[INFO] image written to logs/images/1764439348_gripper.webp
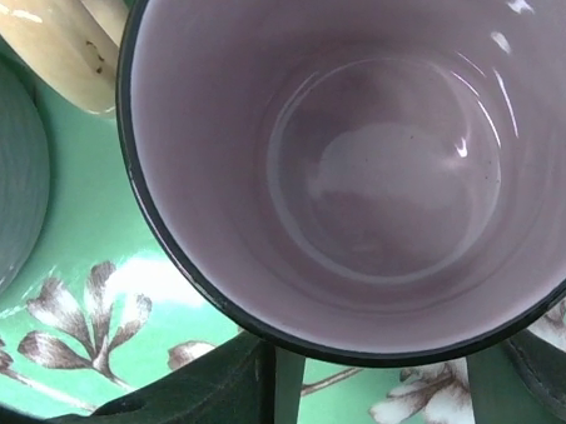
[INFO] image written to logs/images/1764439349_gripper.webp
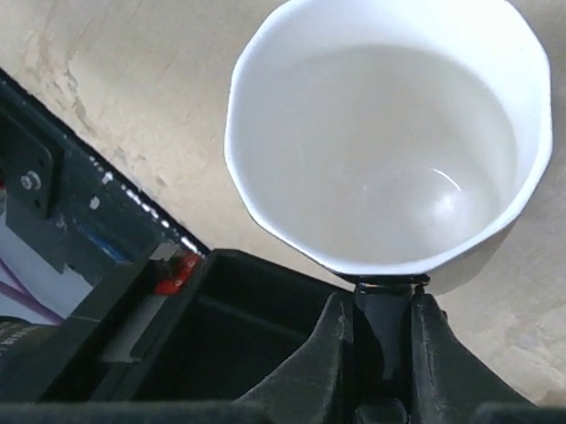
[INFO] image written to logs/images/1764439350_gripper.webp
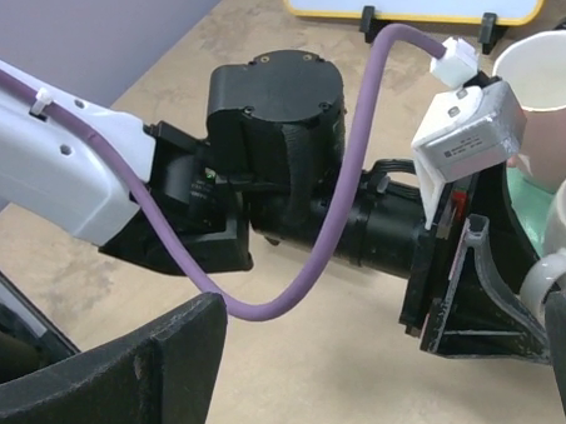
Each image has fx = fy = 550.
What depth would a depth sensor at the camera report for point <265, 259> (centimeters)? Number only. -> 53.2
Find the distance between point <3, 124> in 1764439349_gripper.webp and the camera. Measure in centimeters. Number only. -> 42.5
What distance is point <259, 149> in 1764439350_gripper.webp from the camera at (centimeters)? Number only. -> 27.3
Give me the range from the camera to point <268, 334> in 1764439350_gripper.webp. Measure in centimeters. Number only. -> 48.4
